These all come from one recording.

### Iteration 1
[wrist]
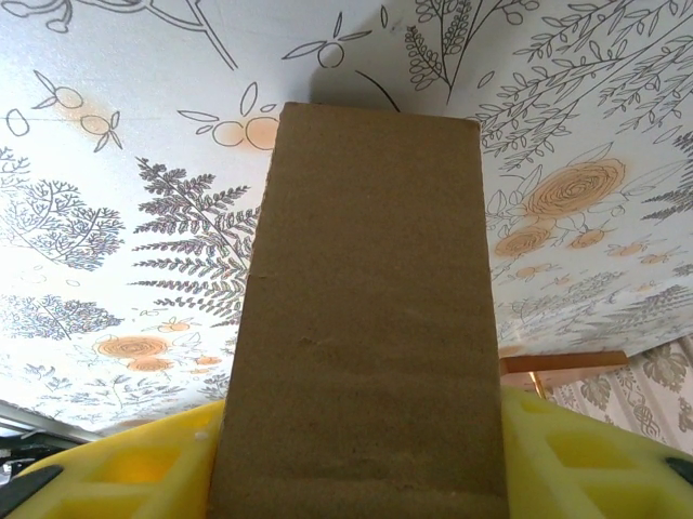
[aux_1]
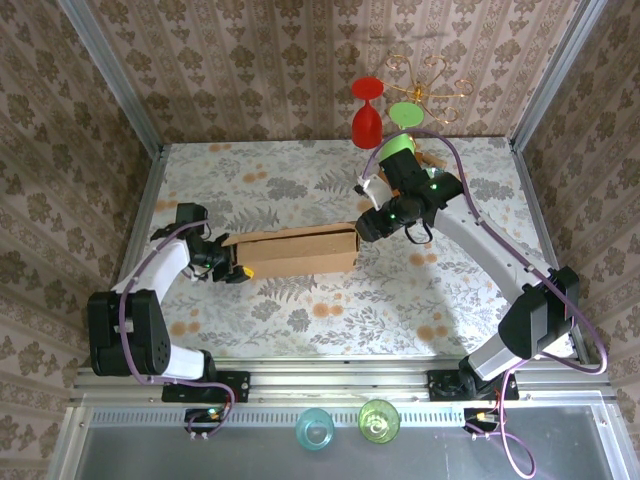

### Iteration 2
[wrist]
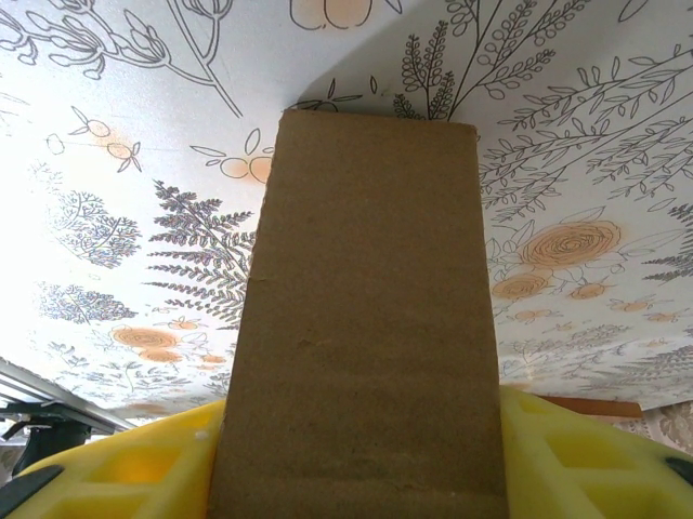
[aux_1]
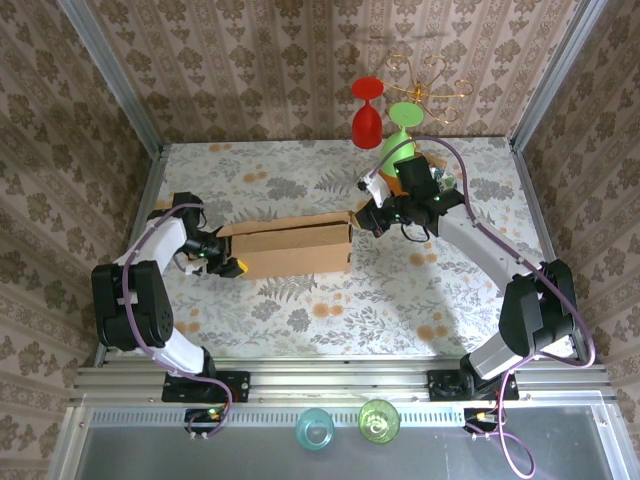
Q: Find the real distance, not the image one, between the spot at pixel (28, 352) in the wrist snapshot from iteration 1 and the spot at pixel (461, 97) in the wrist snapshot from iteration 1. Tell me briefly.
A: approx 26.1 centimeters
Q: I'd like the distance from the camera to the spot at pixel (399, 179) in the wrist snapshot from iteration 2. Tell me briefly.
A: About 9.8 centimeters from the camera.
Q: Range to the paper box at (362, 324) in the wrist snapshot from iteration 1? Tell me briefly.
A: I'd say 8.3 centimeters.
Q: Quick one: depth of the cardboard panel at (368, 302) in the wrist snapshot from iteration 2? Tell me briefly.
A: Somewhere near 8.6 centimeters.
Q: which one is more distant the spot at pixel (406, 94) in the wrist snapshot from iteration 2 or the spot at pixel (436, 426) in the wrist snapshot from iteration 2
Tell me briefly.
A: That would be the spot at pixel (406, 94) in the wrist snapshot from iteration 2.
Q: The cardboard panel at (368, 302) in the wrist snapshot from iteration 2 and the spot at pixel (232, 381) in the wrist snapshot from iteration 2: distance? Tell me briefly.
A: It's about 3.0 centimeters.
